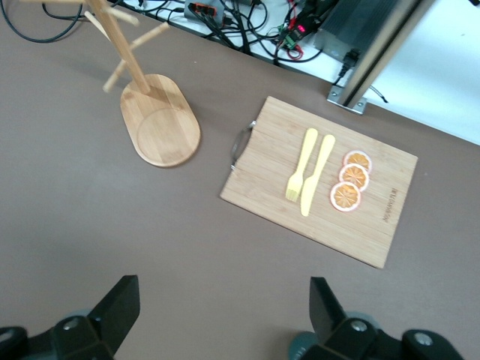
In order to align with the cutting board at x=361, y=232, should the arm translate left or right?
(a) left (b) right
(b) right
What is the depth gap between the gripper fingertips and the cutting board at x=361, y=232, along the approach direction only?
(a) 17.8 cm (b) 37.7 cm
(b) 37.7 cm
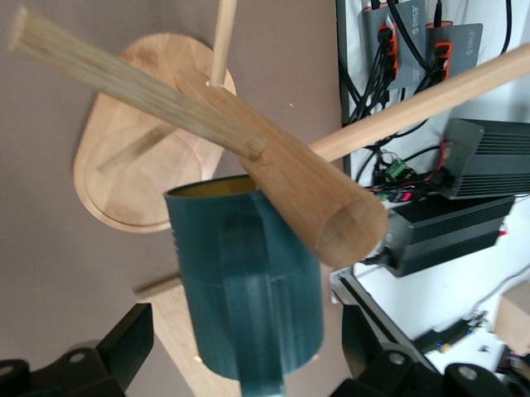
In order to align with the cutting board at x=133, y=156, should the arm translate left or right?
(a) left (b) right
(a) left
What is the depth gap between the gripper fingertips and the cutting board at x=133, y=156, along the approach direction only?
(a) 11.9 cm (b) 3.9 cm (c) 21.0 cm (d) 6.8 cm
(d) 6.8 cm
